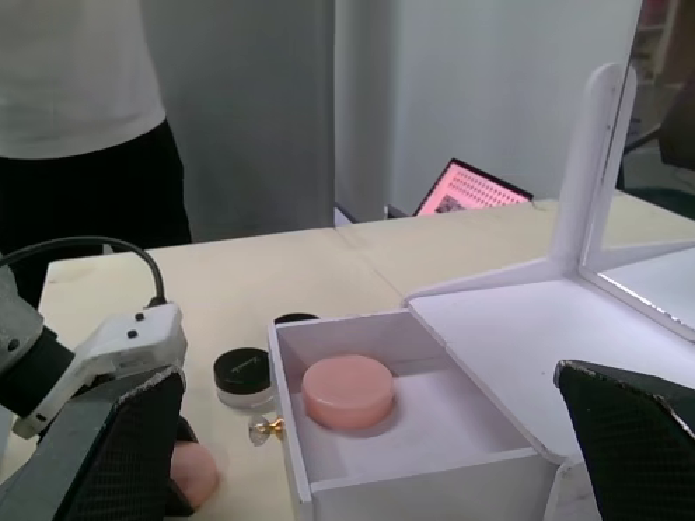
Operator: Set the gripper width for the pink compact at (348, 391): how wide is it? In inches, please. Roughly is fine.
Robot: It measures about 2 inches.
